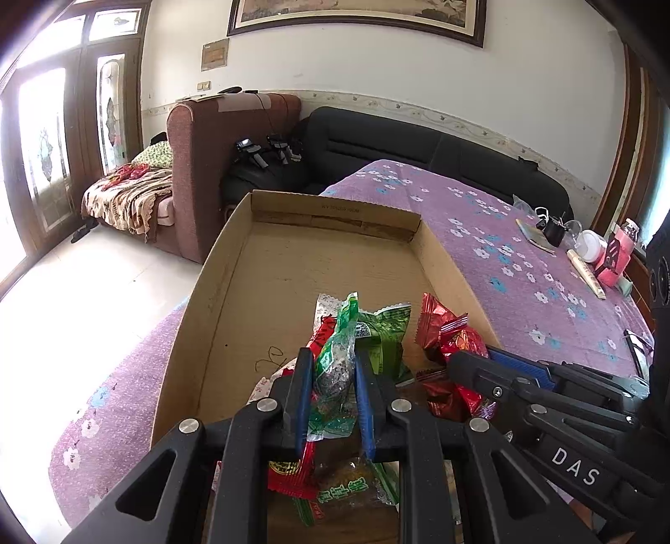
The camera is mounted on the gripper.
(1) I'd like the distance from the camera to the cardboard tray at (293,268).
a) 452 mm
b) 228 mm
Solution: b
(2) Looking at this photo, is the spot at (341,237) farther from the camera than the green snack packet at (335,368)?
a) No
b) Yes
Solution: b
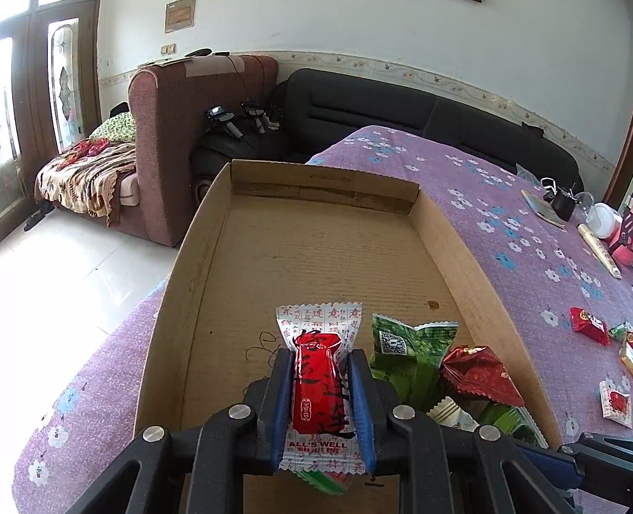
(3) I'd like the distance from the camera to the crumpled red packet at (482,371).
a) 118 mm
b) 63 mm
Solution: a
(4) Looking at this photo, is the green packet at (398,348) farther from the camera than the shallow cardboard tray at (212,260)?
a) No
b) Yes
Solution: a
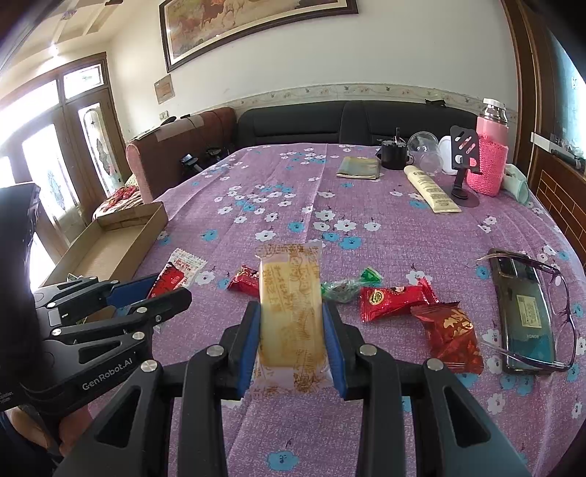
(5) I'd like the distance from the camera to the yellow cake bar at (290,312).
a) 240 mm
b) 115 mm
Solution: b
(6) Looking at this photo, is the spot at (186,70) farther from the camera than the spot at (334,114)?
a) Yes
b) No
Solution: a
